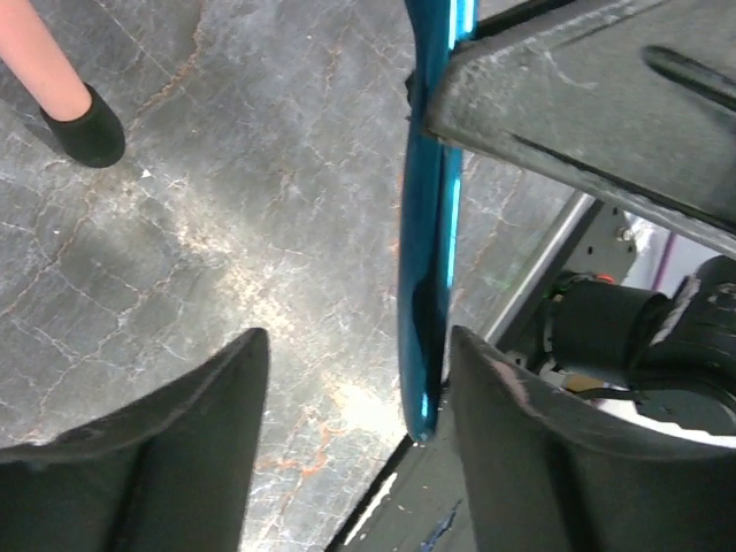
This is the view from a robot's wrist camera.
| depth reading for the spot at (349, 484) | 264 mm |
| excess range of the spot at (285, 35) relative to the spot at (435, 415) | 85 mm |
| viewer distance to the spot at (573, 123) | 84 mm |
| distance camera to the spot at (656, 261) | 418 mm |
| the spot at (263, 312) or the spot at (66, 144) nearer camera | The spot at (66, 144) |
| true distance the spot at (349, 484) to the spot at (263, 312) | 111 mm |
